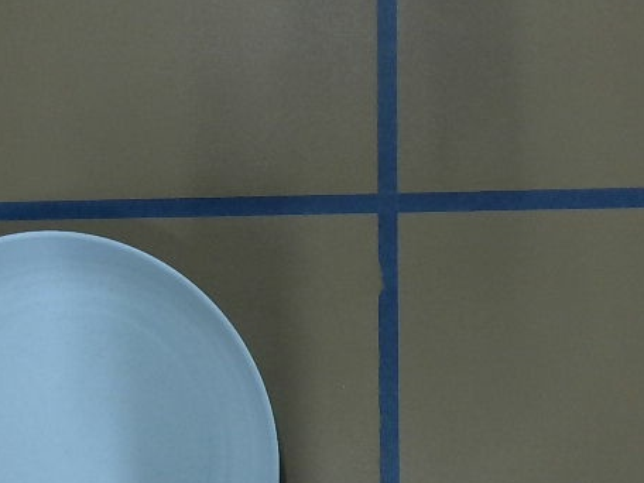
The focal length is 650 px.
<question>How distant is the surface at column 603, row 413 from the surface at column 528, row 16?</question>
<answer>approximately 201 millimeters</answer>
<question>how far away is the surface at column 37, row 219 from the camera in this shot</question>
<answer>approximately 345 millimeters</answer>
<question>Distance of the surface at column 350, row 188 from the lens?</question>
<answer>approximately 338 millimeters</answer>
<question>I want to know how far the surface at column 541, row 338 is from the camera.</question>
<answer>approximately 330 millimeters</answer>
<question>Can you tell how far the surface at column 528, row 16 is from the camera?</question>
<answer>approximately 339 millimeters</answer>
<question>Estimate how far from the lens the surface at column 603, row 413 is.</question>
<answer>approximately 326 millimeters</answer>
